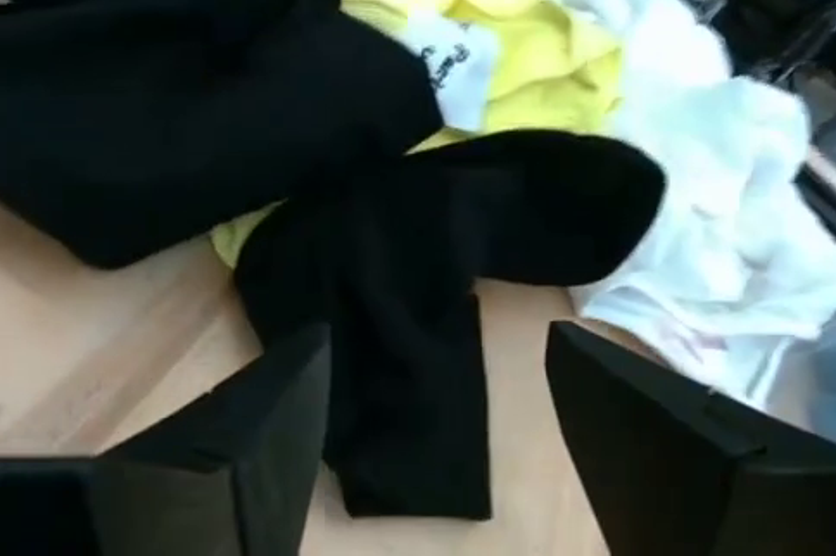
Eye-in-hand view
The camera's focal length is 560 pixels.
Input: Is the black cloth at (166, 92) less than 6 cm from the gripper's fingertips?
Output: no
Input: left/right + up/down from the gripper's centerline to the yellow cloth at (555, 80)
In centimeters, please.
Output: 7.1 cm to the right, then 3.7 cm up
Input: Identify whether the white tag is left or right of the gripper in the image.
Output: right
